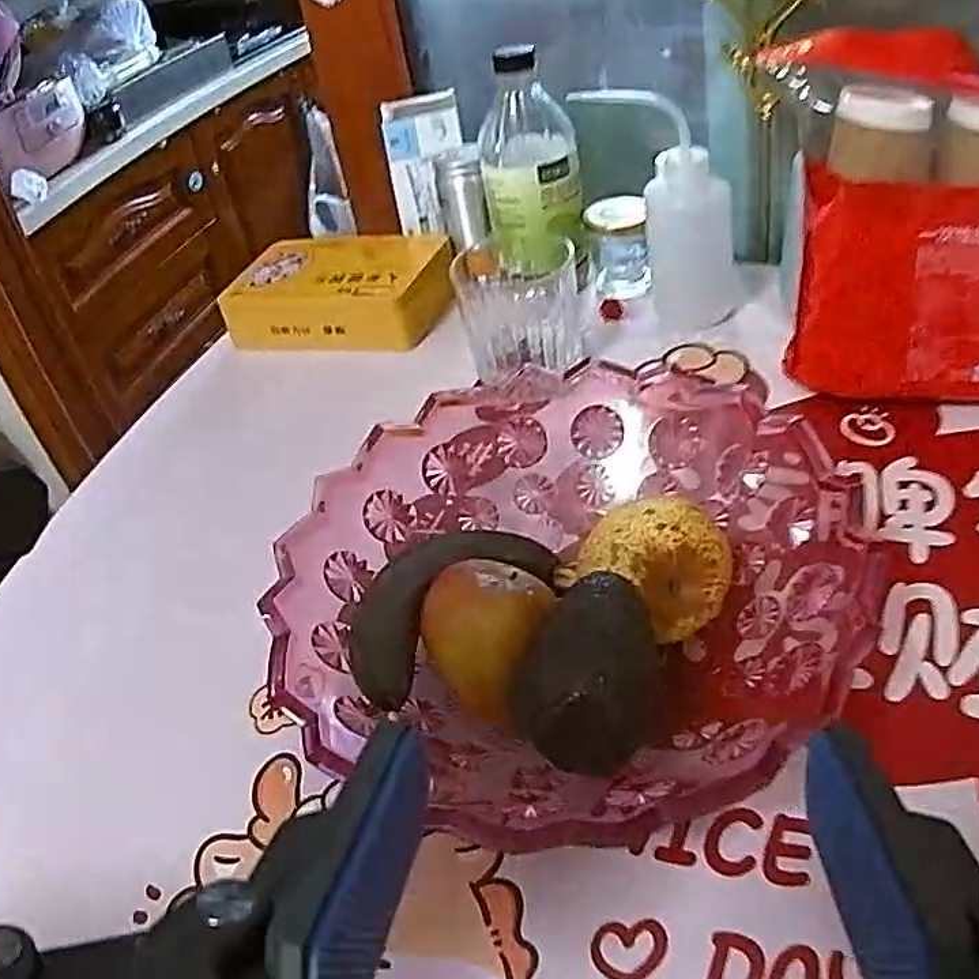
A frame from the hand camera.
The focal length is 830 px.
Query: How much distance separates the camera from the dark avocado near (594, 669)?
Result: around 12.6 in
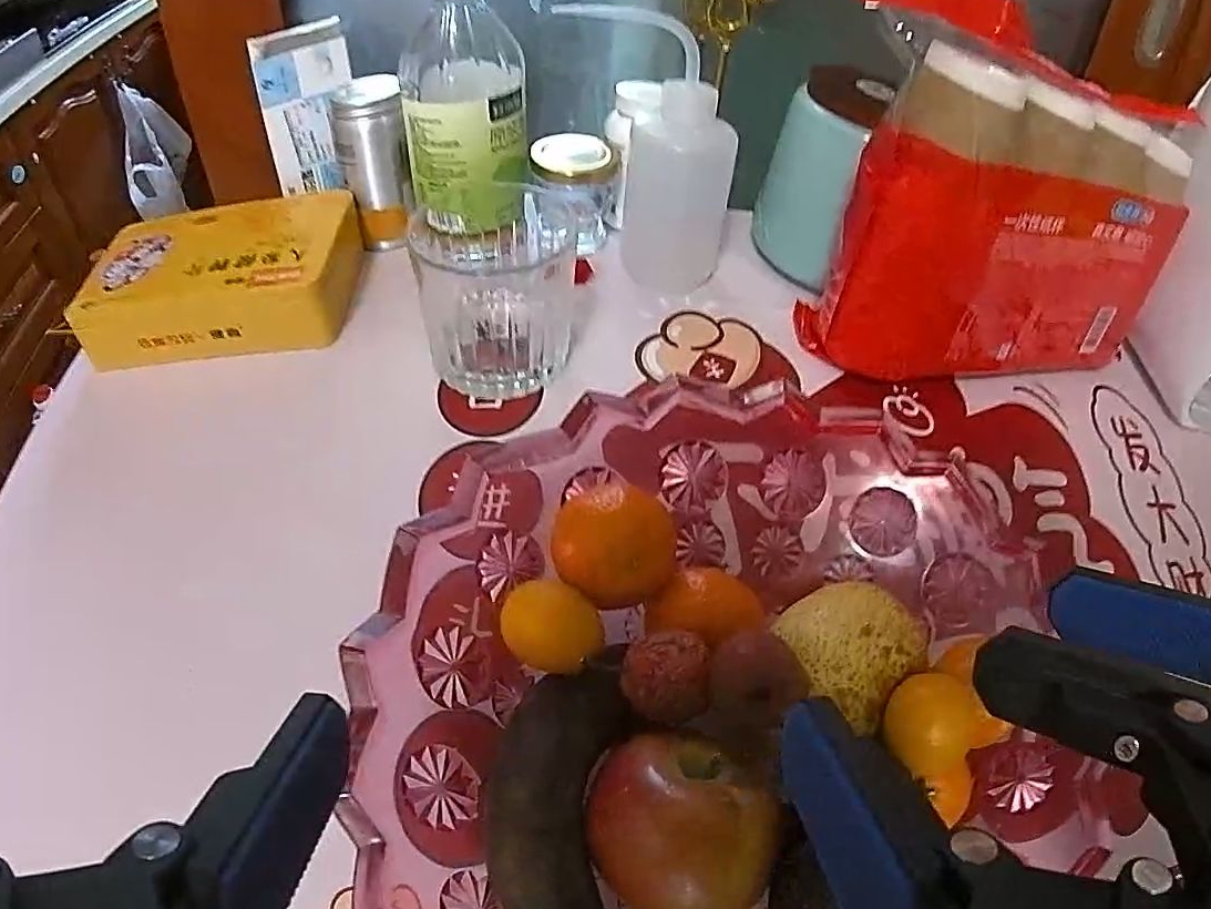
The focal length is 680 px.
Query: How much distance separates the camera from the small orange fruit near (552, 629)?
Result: around 9.0 in
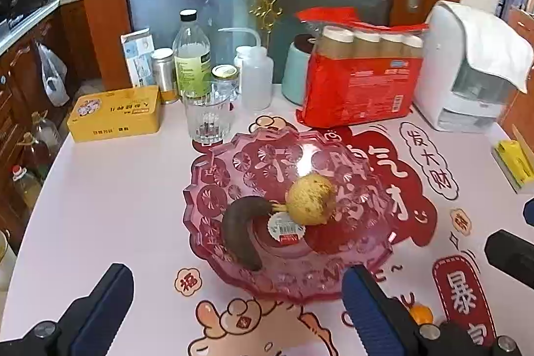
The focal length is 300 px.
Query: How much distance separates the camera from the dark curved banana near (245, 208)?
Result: around 15.5 in
